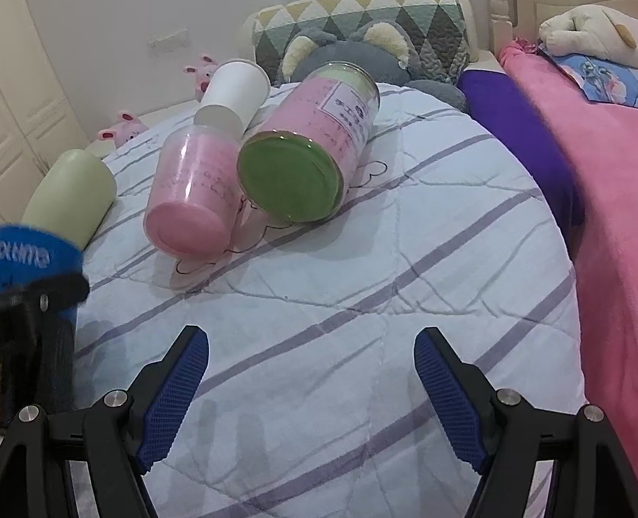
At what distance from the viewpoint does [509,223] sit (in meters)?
0.165

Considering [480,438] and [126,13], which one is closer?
[480,438]

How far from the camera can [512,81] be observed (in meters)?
0.636

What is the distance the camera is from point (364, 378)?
12.8 centimetres

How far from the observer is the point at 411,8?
2.352 ft

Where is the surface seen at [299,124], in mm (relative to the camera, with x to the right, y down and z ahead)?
(-10, -70, 165)

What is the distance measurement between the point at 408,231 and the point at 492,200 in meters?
0.059

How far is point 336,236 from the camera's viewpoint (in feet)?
0.619

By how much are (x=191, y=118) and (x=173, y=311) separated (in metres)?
0.328

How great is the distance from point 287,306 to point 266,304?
0.012 m

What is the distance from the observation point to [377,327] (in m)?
0.143

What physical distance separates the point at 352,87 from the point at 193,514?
0.262 meters

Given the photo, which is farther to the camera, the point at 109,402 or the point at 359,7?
the point at 359,7

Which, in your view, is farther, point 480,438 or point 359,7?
point 359,7

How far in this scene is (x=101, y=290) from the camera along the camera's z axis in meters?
0.203

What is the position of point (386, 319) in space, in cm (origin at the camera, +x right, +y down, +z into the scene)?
(3.0, 2.7, 14.5)

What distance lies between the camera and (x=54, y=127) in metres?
1.375

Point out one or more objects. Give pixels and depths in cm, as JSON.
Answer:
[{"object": "patterned pillow", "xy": [363, 18], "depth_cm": 76.4}]
